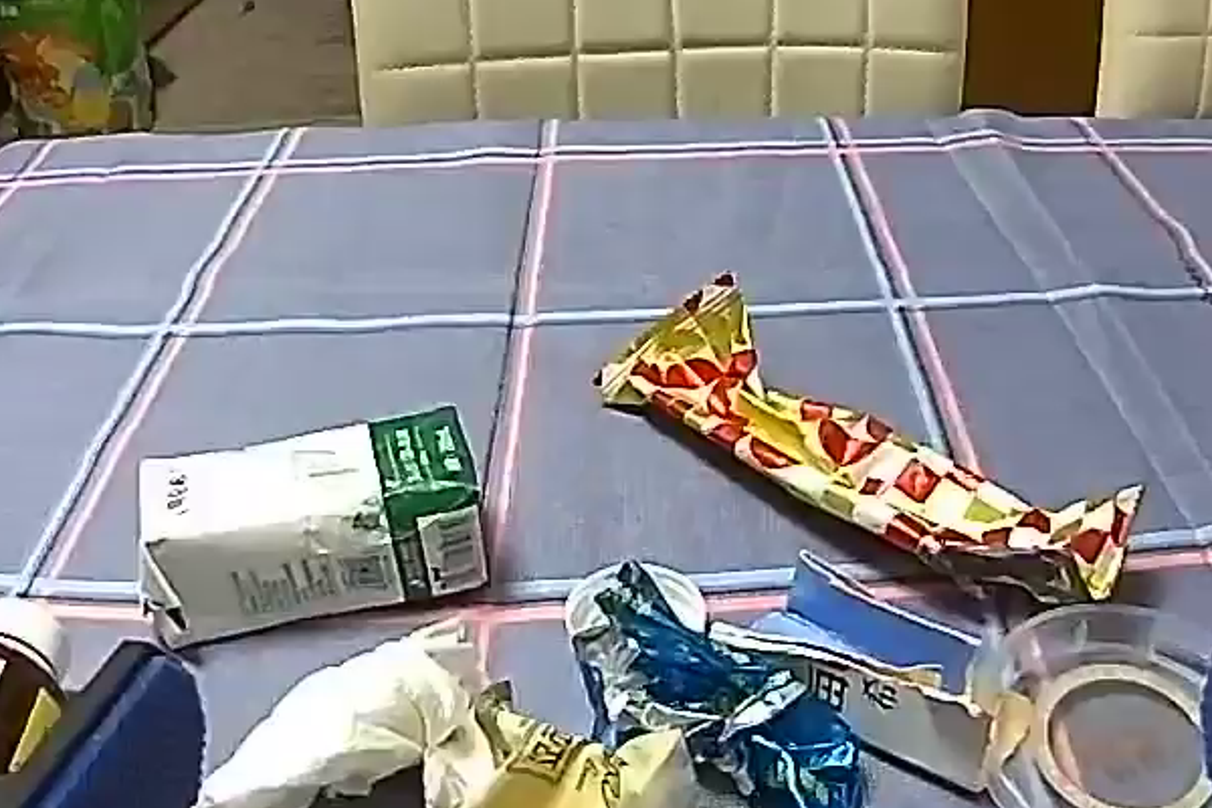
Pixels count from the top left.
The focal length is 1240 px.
Q: Assuming the lens faces south, is the long red-and-gold foil snack wrapper at <871, 473> west or east of the wadded white tissue?
A: West
Q: Which image direction, left or right, takes a centred tool toward the wadded white tissue?
A: Left
Q: If a gradient fades the image to black at its top edge, which of the crushed blue foil wrapper at <722, 701> or the long red-and-gold foil snack wrapper at <871, 473> would be dimmed more?
A: The long red-and-gold foil snack wrapper
Q: Would the long red-and-gold foil snack wrapper at <871, 473> take up less of the picture if it were relocated to the wadded white tissue's position?
A: No
